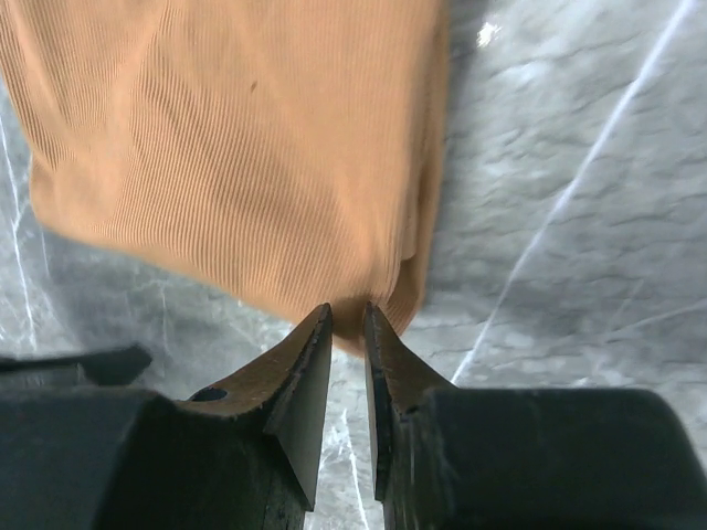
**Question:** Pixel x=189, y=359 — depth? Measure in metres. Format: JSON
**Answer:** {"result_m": 0.251}

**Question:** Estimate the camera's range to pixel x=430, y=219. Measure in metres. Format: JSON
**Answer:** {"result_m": 0.147}

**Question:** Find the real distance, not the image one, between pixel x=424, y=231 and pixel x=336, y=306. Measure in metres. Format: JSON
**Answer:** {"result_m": 0.039}

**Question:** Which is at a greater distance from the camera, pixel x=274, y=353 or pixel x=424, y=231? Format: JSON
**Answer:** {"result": "pixel x=424, y=231"}

